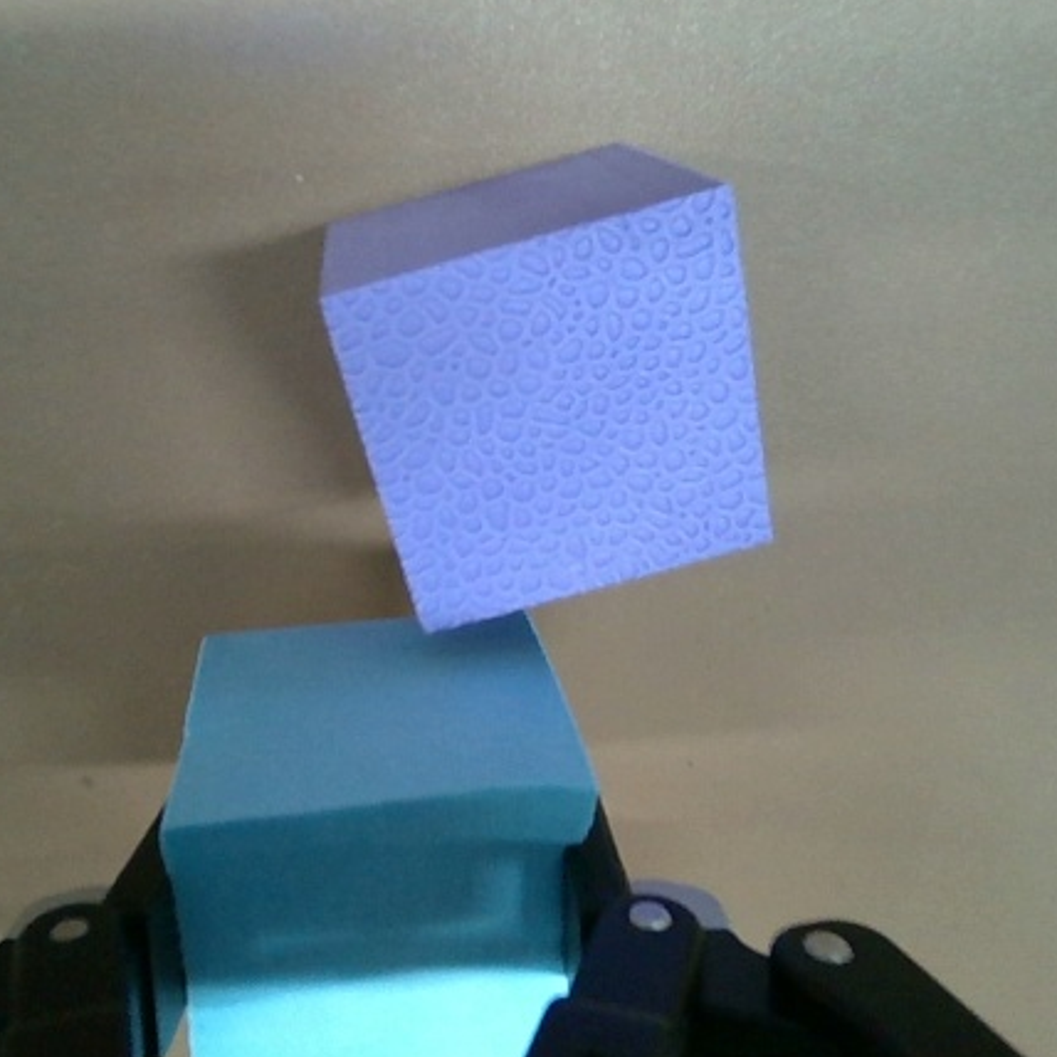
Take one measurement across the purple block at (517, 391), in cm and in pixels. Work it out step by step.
True span ≈ 5.7 cm
Edges: (360, 434), (748, 328)
Apparent span = √((748 − 360)² + (434 − 328)²) = 402 px
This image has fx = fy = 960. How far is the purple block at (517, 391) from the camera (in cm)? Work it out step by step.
Distance from the camera = focal length × true span ÷ apparent span = 960 × 5.7 ÷ 402 = 13.6 cm
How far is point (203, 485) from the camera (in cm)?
20.7
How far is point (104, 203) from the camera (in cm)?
18.0
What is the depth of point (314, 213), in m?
0.184
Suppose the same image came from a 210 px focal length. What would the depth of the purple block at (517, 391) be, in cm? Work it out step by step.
Distance from the camera = focal length × true span ÷ apparent span = 210 × 5.7 ÷ 402 = 3.0 cm
